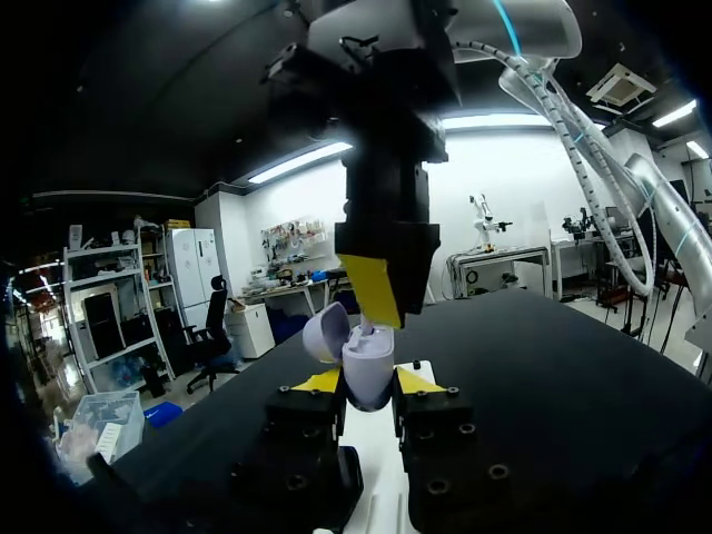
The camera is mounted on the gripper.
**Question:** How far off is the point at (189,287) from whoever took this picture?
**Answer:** Roughly 244.2cm from the viewpoint.

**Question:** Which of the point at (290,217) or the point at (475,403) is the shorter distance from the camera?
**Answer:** Should be the point at (475,403).

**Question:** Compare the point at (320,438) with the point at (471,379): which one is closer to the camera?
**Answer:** Going with the point at (320,438).

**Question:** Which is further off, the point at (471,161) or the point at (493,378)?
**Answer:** The point at (471,161) is more distant.

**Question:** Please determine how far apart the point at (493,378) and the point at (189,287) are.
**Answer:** They're about 339.6cm apart.

